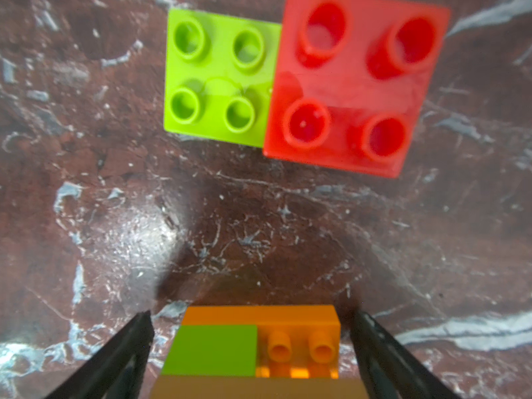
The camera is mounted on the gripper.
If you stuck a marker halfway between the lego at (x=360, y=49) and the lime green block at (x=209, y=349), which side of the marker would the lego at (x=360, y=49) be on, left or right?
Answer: Right
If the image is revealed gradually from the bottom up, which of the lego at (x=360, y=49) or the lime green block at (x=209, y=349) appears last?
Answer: The lego
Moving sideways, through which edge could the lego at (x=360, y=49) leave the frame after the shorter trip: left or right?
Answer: Right
